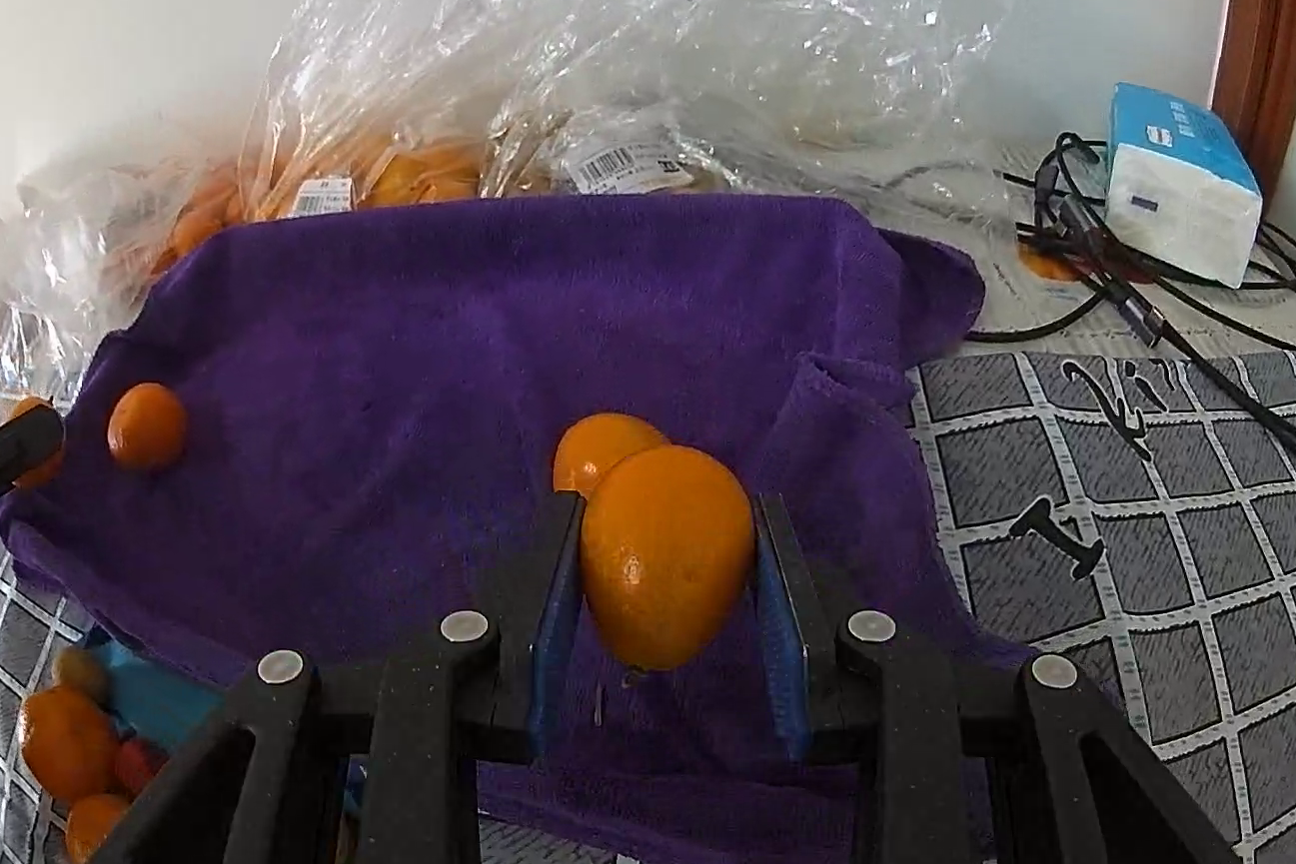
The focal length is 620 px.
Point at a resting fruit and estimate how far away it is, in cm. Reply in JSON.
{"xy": [596, 448], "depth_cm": 15.6}
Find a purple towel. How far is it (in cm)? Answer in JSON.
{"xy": [457, 353], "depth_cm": 22.8}
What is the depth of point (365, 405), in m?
0.213
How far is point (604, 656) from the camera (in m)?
0.139
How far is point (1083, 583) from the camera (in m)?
0.133
